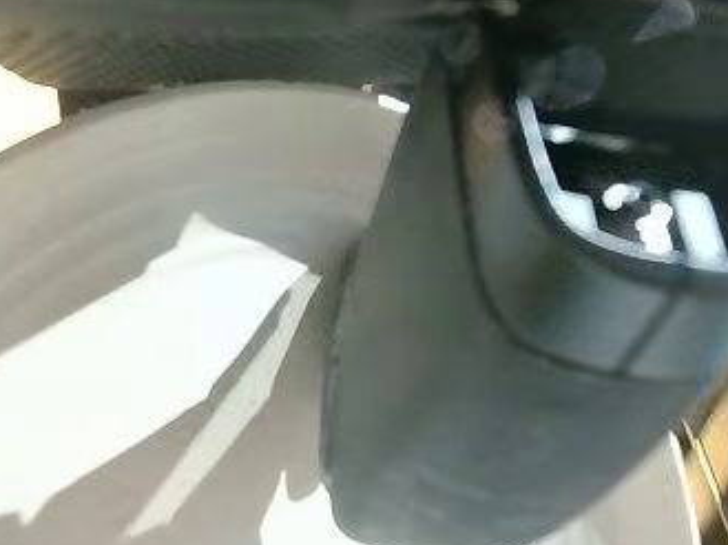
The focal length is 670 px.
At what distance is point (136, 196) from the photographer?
9.8 centimetres

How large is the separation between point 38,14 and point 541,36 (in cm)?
4.6

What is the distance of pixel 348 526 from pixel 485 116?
73mm

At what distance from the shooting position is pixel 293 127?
0.330ft

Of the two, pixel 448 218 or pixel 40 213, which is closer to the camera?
pixel 448 218

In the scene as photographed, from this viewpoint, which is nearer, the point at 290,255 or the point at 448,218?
the point at 448,218

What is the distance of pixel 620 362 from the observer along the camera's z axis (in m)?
0.063

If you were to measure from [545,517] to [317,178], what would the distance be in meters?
0.059

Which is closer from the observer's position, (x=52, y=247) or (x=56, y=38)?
(x=56, y=38)

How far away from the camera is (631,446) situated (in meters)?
0.076

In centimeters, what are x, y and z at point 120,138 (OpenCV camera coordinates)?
(-3.4, -1.9, 9.1)

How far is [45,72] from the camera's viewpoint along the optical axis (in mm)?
79

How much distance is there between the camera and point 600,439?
0.073 m

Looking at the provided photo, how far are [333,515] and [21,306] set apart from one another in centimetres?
6.1

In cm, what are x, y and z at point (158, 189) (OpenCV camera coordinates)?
(-3.2, -1.3, 10.0)

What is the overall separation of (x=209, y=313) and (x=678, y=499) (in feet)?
0.350

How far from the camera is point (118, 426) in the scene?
4.40 inches

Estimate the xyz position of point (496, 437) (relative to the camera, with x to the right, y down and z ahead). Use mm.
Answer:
(14, 18, 73)

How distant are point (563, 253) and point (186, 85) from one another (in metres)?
0.058

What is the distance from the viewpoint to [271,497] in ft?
0.395

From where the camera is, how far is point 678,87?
5.8cm
